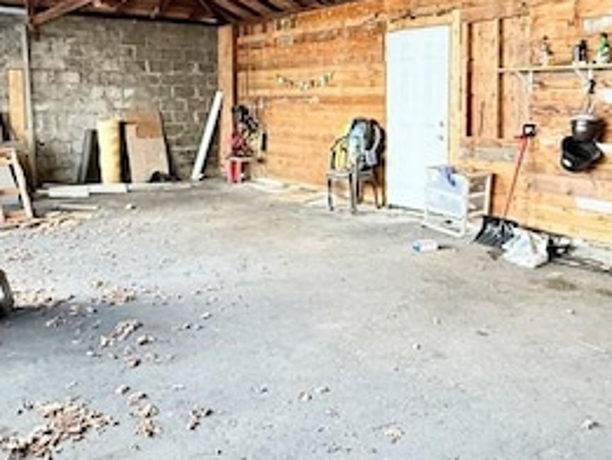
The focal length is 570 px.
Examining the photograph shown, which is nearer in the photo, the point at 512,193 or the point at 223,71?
the point at 512,193

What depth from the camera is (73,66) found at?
9.12 metres

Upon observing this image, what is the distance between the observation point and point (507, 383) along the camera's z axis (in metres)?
3.00

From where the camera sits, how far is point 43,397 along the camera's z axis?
2964 mm

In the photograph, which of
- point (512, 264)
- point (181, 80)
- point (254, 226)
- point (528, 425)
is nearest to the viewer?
point (528, 425)

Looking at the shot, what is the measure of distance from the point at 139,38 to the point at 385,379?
837cm

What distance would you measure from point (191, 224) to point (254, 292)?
2.59 m

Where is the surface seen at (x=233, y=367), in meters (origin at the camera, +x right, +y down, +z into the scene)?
(-0.38, 0.70, 3.24)

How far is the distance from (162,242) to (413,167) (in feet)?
10.1

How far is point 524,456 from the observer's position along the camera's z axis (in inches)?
95.4

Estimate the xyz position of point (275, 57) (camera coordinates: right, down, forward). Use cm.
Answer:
(-49, -293, 923)

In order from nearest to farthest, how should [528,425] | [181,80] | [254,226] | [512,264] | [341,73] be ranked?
[528,425], [512,264], [254,226], [341,73], [181,80]

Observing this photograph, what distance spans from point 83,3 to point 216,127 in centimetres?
329

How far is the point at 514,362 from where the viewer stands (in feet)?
10.6

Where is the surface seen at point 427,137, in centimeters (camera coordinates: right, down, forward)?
(146, -115, 663)

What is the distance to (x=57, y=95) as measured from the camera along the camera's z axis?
906cm

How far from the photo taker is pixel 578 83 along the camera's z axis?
5.00 metres

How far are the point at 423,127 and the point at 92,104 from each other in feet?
18.6

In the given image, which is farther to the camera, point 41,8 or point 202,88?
point 202,88

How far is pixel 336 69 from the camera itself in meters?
7.97

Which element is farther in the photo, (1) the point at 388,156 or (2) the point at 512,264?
(1) the point at 388,156

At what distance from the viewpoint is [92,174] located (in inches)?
378

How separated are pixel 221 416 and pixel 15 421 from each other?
3.01 ft
